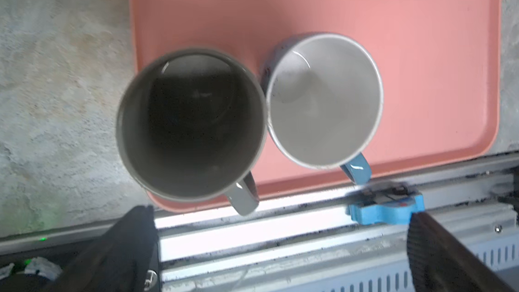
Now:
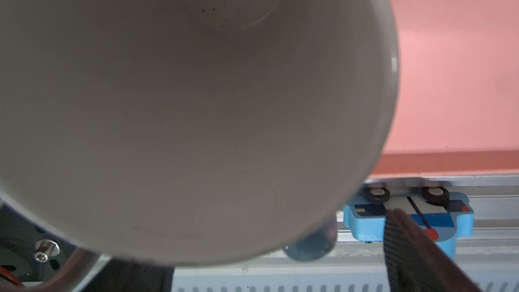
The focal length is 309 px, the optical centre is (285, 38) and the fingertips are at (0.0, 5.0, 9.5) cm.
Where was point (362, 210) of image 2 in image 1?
[362, 204]
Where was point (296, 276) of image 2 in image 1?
[324, 281]
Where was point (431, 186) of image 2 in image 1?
[397, 186]
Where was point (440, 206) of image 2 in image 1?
[405, 194]
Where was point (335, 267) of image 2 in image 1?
[349, 266]
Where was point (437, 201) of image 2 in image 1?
[402, 193]
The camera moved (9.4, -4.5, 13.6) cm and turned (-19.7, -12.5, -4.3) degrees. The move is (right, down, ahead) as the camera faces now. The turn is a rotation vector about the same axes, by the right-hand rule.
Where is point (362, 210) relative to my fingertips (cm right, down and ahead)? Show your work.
Same point in image 1: (362, 204)
Lens distortion: small
Corrected for the turn = (362, 204) rotated by (19.7, 12.5, 4.3) degrees = (417, 98)
Disparity in y = 98 − 210 = -112 px
Pixels from centre = 98 − 38 = 60 px
Depth = (focal length × move down − pixels from centre × move ahead) ÷ disparity = (309 × (-4.5) − 60 × 13.6) ÷ (-112) = (-1390.5 − 816) ÷ (-112) = -2206.5 ÷ (-112) = 19.7 cm
Right of the camera ≈ 4.9 cm
Down from the camera ≈ 10.3 cm
From the fingertips = (right, down, depth) − fingertips = (4.9, 10.3, 19.7) − (0.0, 5.0, 9.5) = (4.9, 5.3, 10.2) cm
If I closed now, would that point be between the fingertips? no
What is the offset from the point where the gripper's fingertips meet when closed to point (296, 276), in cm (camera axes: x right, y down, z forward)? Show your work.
Same point in image 1: (324, 281)
Lens distortion: small
Corrected for the turn = (324, 281) rotated by (19.7, 12.5, 4.3) degrees = (370, 151)
Disparity in y = 151 − 276 = -125 px
Pixels from centre = 151 − 38 = 113 px
Depth = (focal length × move down − pixels from centre × move ahead) ÷ disparity = (309 × (-4.5) − 113 × 13.6) ÷ (-125) = (-1390.5 − 1536.8) ÷ (-125) = -2927.3 ÷ (-125) = 23.4 cm
Right of the camera ≈ 0.9 cm
Down from the camera ≈ 16.9 cm
From the fingertips = (right, down, depth) − fingertips = (0.9, 16.9, 23.4) − (0.0, 5.0, 9.5) = (0.9, 11.9, 13.9) cm
If I closed now, would that point be between the fingertips? no
